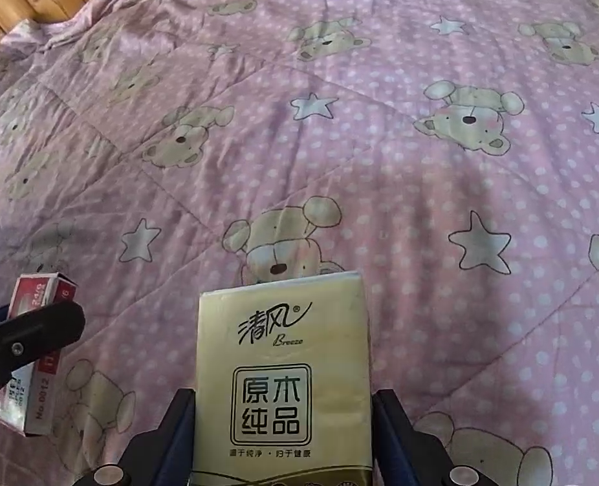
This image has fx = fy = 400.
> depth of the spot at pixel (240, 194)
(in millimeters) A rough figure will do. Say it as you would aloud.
Two hundred four millimetres.
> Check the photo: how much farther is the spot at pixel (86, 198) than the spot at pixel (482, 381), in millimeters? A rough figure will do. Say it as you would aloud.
One hundred nineteen millimetres.
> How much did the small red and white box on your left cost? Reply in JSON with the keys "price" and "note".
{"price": null, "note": "I can't tell what the box cost from the photo."}
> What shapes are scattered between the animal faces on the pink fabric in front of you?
Stars and small pale dots
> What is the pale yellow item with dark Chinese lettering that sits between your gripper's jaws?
It's a pack of Breeze tissues.
